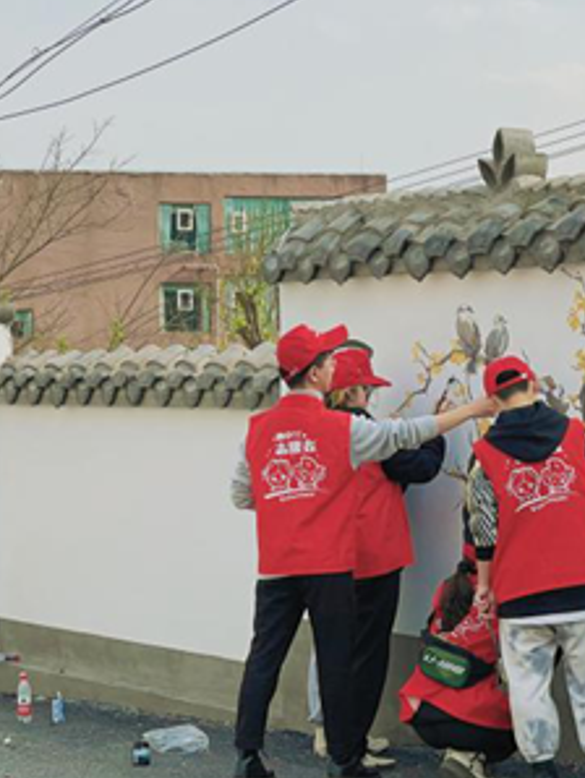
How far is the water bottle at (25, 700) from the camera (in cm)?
1139.1
